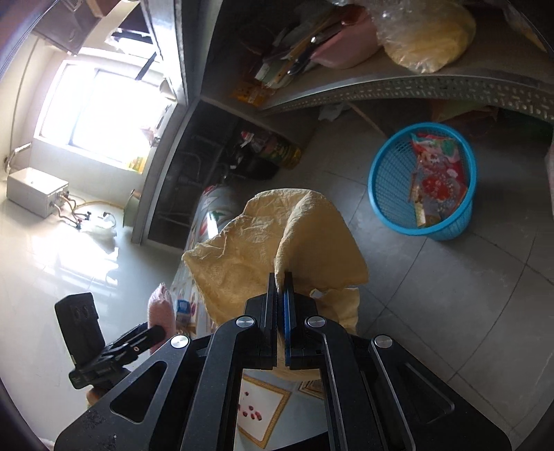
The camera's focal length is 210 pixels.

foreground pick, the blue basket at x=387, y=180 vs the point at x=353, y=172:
The blue basket at x=387, y=180
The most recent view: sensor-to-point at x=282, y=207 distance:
150mm
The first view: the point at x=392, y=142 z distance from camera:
420mm
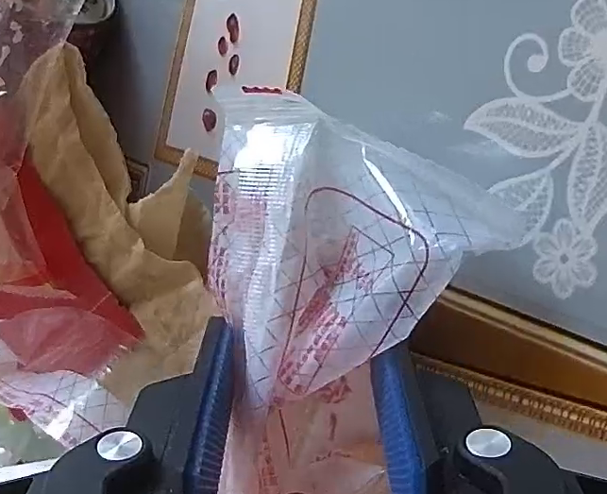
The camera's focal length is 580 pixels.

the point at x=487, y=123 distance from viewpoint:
111mm
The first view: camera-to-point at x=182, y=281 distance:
623mm
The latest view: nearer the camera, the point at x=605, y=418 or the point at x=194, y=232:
The point at x=605, y=418
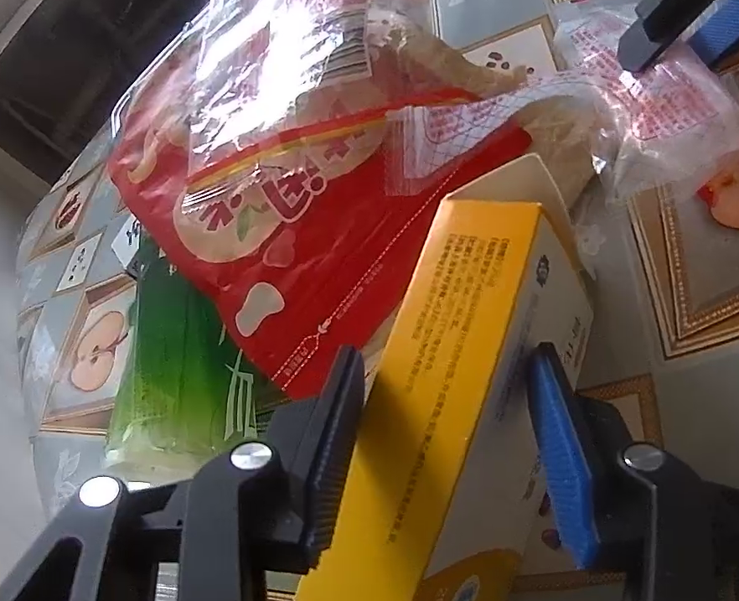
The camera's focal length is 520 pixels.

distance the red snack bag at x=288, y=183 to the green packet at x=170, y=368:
88mm
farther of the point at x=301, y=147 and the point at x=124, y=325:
The point at x=124, y=325
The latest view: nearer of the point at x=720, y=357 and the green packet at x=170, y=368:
The point at x=720, y=357
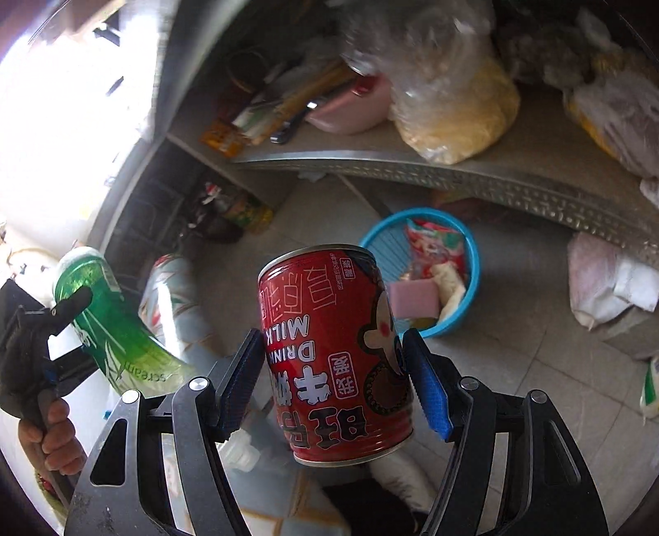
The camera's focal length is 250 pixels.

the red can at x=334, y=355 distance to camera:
87mm
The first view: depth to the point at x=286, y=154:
1141mm
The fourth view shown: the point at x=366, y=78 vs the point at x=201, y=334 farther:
The point at x=201, y=334
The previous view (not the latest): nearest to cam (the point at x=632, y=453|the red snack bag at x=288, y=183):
The point at x=632, y=453
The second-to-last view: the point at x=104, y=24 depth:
1196mm
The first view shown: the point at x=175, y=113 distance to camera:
992mm
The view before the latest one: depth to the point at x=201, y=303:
212mm
